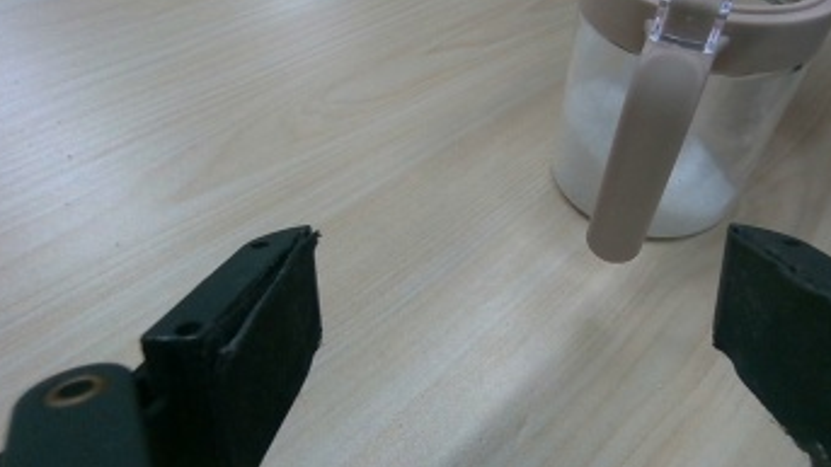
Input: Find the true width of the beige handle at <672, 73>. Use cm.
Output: 1.7 centimetres
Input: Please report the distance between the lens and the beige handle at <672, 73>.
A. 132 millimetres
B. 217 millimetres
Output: A
